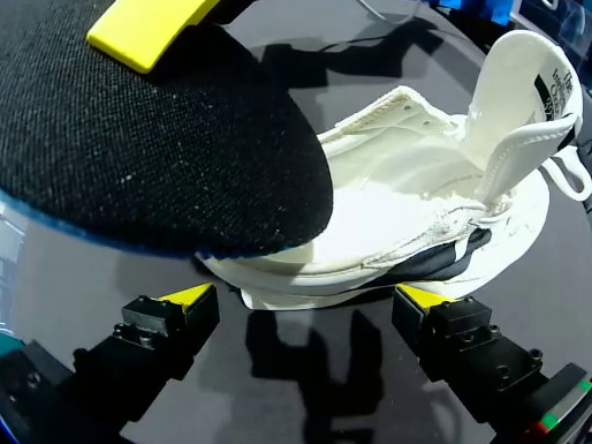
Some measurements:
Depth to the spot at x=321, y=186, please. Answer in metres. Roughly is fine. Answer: Depth: 0.09 metres.
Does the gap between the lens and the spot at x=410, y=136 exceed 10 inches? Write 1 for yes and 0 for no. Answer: 0
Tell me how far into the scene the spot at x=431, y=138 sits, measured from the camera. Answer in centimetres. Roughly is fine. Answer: The camera is 11 centimetres from the spot at x=431, y=138.
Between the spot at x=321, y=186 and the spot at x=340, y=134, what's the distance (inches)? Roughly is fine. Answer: Roughly 2 inches in a straight line.
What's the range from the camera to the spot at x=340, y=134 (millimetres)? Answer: Estimated at 118 millimetres.
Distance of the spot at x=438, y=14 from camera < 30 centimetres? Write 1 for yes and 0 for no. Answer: 0
